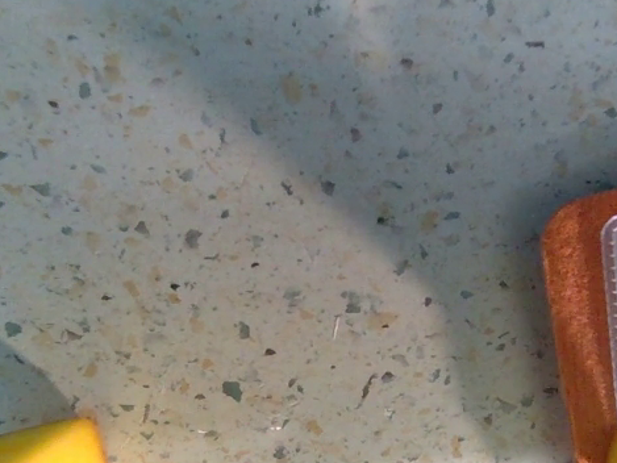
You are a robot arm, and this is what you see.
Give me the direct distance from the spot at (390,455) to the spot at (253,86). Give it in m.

0.072 metres

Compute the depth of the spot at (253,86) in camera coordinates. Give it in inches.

3.3 inches

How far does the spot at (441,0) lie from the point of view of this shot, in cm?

8.1 centimetres

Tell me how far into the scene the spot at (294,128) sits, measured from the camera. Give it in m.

0.084 metres

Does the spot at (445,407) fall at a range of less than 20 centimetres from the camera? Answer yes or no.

yes

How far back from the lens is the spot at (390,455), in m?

0.096 metres

